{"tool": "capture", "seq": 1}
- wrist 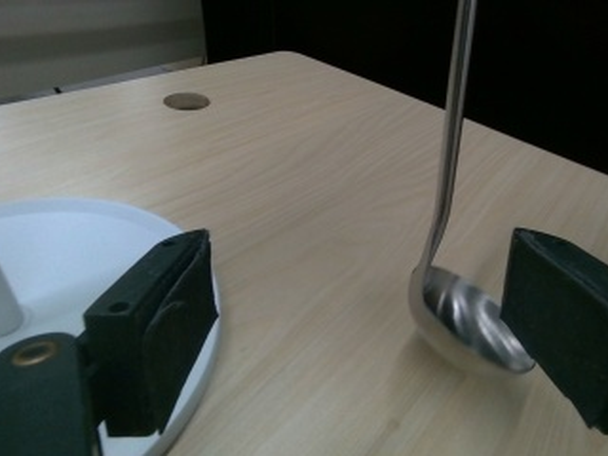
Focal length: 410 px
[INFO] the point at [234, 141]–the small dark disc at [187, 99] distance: 11cm
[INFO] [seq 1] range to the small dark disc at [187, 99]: 46cm
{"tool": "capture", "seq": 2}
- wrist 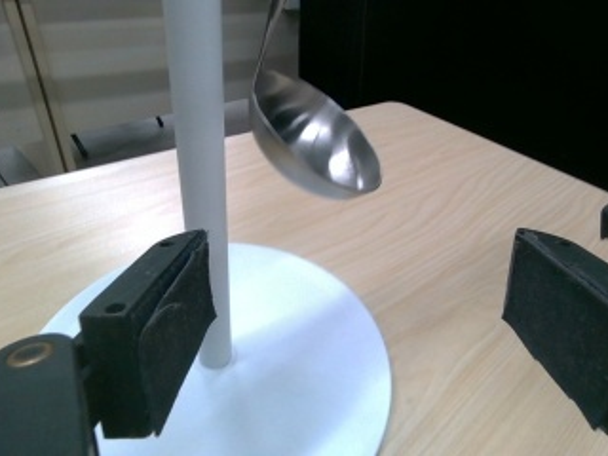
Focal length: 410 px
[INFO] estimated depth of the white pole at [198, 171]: 17cm
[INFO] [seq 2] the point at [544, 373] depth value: 27cm
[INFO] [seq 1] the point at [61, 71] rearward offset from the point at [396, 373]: 114cm
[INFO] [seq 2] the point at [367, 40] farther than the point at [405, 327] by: 110cm
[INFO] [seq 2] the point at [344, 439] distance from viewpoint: 21cm
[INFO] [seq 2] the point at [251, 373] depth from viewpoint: 24cm
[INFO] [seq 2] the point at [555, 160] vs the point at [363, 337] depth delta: 79cm
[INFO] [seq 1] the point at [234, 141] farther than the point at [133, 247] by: 14cm
